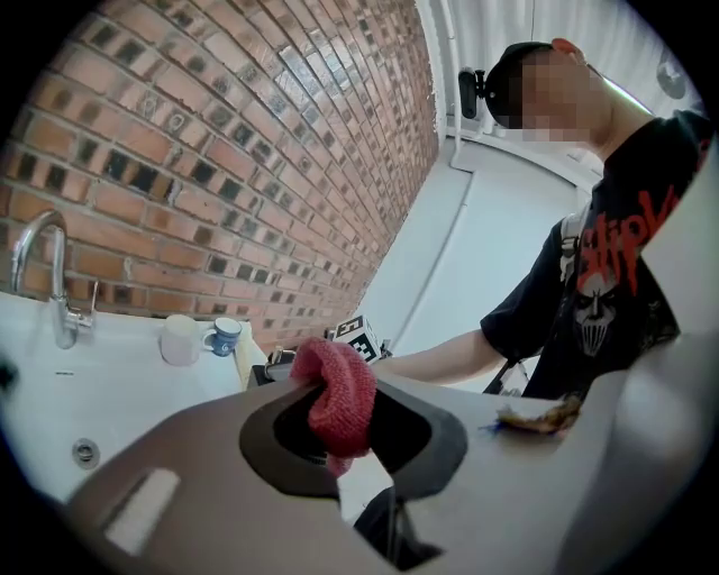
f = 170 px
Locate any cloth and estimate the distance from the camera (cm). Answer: (x=336, y=400), 6.9 centimeters
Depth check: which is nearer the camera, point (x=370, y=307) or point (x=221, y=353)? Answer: point (x=221, y=353)
